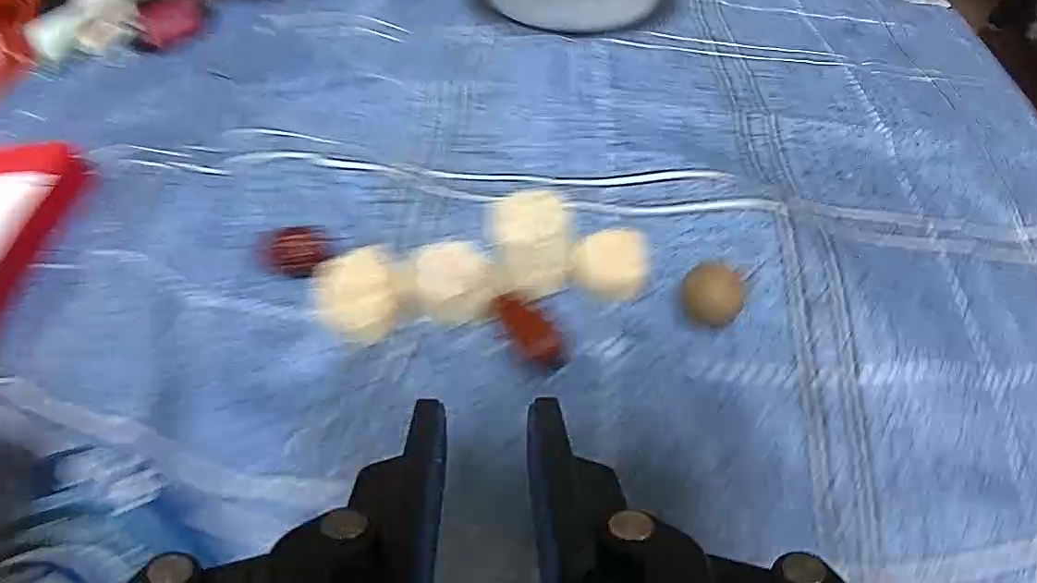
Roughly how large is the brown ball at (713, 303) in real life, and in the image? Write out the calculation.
Actual span ≈ 2.1 cm
Edge pixels: (713, 261), (713, 327)
Span in the image = 327 - 261 = 66 px
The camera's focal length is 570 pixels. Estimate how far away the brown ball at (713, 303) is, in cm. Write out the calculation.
Depth = focal length · actual span / span in the image = 570 · 2.1 / 66 = 18.1 cm
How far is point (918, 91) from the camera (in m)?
0.268
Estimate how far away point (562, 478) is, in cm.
8.9
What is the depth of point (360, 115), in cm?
27.2
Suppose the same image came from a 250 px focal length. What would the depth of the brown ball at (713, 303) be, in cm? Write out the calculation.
Depth = focal length · actual span / span in the image = 250 · 2.1 / 66 = 8.0 cm
